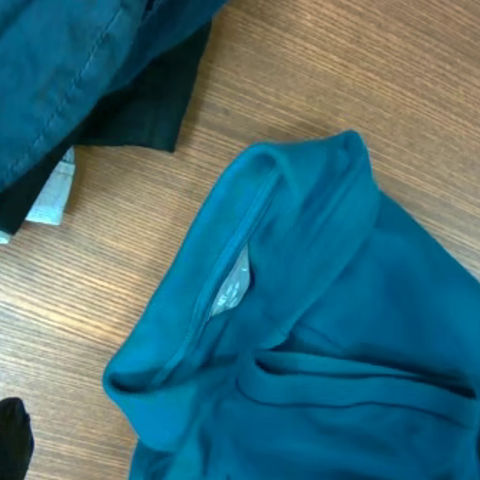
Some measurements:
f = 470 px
Operator: Turned upside down by a half turn, would the image show the dark blue garment near (15, 85) in its left half?
1) yes
2) no
Robot: 2)
Operator: Would taping a card over the right half of the image leave the dark blue garment near (15, 85) mostly uncovered?
1) no
2) yes
Robot: 2)
